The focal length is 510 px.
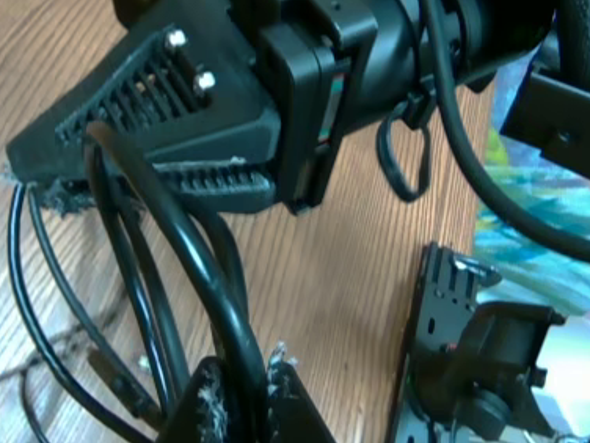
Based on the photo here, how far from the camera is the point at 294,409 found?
73 millimetres

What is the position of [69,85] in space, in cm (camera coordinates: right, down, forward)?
(-22.9, -13.8, 49.8)

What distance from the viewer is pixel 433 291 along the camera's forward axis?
0.525 meters

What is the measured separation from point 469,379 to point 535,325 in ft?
0.193

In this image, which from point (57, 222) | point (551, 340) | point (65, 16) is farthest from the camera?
point (65, 16)

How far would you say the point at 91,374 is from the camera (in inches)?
16.20

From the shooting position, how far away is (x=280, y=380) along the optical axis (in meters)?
0.082

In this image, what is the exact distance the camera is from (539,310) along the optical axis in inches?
14.58

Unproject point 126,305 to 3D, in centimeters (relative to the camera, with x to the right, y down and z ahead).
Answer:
(-14.8, 7.4, 44.0)

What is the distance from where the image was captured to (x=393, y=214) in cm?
57.5

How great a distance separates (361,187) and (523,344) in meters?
0.258

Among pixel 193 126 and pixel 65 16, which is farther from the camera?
pixel 65 16

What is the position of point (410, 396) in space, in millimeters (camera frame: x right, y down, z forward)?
(102, 156, 468)

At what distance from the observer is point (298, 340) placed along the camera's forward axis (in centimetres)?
48.4

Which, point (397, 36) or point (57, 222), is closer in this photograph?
point (397, 36)

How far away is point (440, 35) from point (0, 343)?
1.298ft

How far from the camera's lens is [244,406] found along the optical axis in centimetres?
8.5

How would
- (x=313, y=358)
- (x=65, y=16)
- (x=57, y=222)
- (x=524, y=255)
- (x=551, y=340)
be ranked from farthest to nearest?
(x=524, y=255)
(x=65, y=16)
(x=313, y=358)
(x=57, y=222)
(x=551, y=340)

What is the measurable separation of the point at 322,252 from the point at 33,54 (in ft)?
1.178

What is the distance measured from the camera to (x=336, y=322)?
504 mm

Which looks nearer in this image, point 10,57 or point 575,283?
point 10,57

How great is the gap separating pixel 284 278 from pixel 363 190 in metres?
0.143

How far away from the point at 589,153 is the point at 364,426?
363 millimetres
